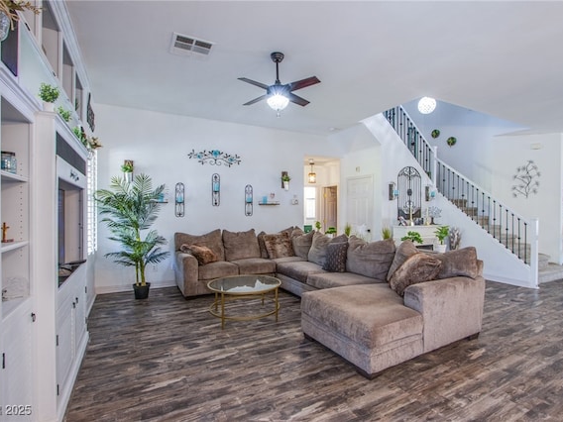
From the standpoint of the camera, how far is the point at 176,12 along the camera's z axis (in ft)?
9.16

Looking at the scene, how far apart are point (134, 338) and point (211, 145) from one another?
12.5 feet

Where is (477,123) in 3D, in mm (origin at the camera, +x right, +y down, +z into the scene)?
(4806, -2150, 7672)

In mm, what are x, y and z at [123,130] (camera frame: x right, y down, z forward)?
(-2672, -1368, 5512)

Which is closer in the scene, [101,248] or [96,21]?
[96,21]

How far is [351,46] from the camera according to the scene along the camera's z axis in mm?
3270

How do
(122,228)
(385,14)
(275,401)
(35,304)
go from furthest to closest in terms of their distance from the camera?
(122,228), (385,14), (275,401), (35,304)

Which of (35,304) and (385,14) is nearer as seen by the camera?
(35,304)

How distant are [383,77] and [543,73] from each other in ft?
6.40

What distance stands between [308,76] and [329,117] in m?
1.92

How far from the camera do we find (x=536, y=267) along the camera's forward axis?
5349 mm

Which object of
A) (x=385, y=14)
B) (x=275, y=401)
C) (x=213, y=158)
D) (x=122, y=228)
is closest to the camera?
(x=275, y=401)

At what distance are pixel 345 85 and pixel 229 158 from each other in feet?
9.21

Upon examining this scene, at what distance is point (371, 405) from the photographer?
219cm

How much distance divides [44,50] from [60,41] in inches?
14.3

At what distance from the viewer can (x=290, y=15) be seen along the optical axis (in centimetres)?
276

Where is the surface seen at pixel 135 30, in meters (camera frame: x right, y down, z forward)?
(-1.38, -1.72, 3.08)

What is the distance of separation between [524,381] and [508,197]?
621 centimetres

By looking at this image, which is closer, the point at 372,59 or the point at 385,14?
the point at 385,14

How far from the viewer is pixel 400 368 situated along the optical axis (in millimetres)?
2694

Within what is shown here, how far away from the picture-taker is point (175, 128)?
5.89m

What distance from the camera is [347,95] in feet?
15.6

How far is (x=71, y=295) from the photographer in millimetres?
2539
